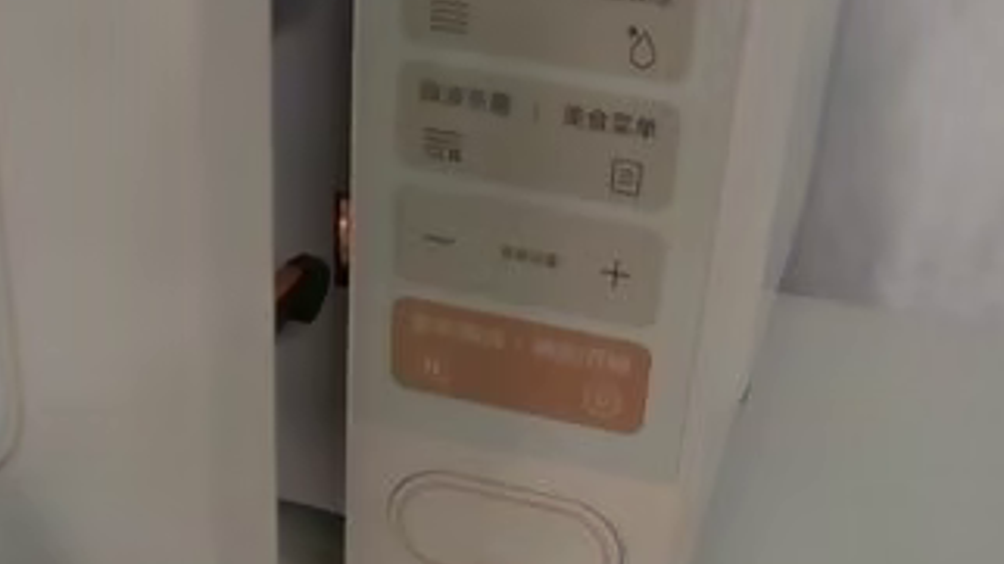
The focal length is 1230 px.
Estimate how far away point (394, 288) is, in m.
0.269
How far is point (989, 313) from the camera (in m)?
0.617
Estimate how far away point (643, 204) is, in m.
0.249
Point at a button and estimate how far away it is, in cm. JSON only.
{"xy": [500, 534], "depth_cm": 29.1}
